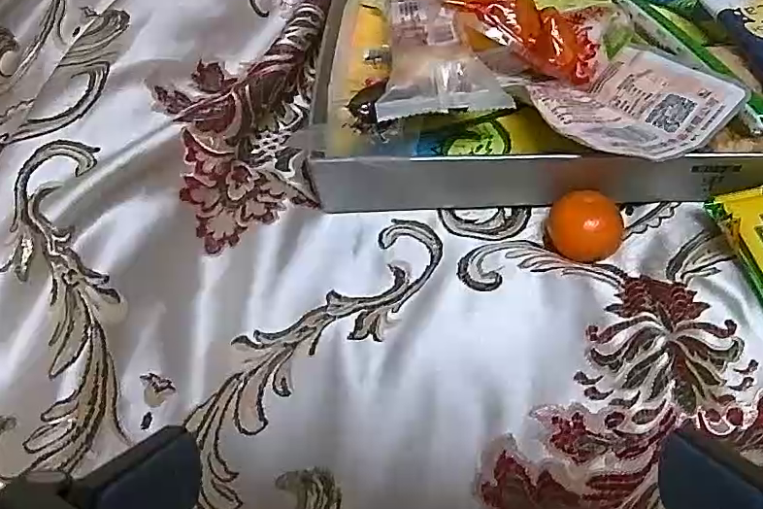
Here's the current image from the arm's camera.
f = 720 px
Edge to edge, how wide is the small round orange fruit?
About 3.4 cm.
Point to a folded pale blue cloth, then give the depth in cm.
Folded pale blue cloth not found.
